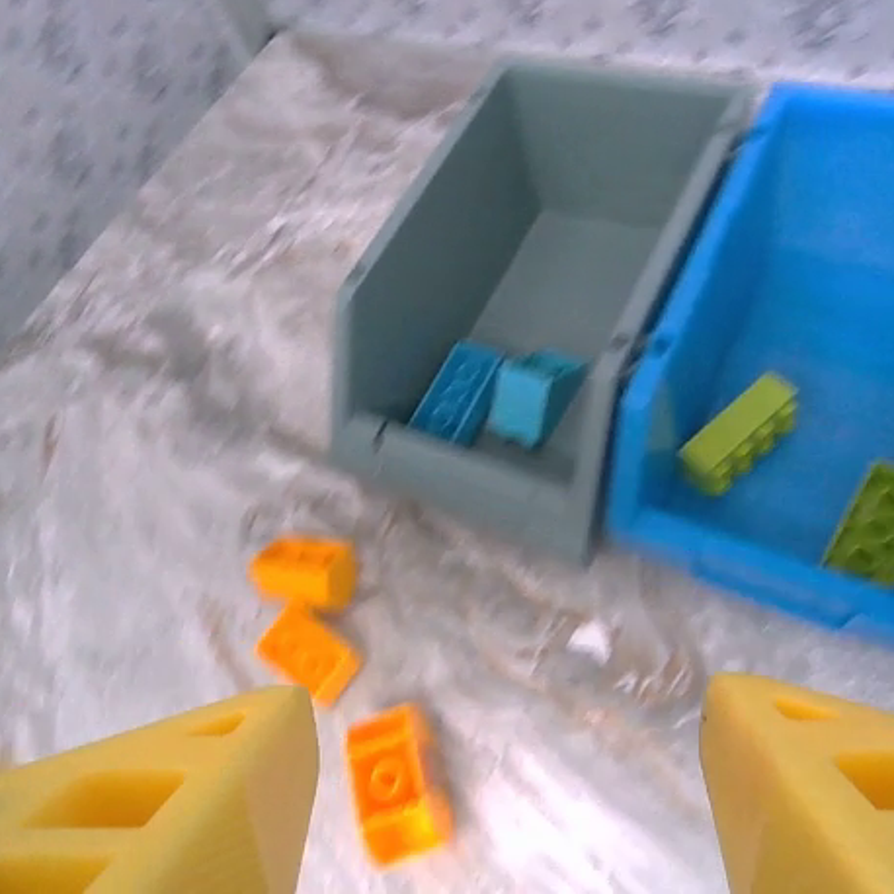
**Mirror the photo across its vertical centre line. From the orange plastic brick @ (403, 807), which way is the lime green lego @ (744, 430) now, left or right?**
left

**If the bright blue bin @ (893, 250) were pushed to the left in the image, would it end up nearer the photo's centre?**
yes

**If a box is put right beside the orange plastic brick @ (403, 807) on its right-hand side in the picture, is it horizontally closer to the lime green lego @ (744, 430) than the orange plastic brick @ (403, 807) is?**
yes

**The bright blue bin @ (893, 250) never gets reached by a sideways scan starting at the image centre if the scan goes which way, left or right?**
left

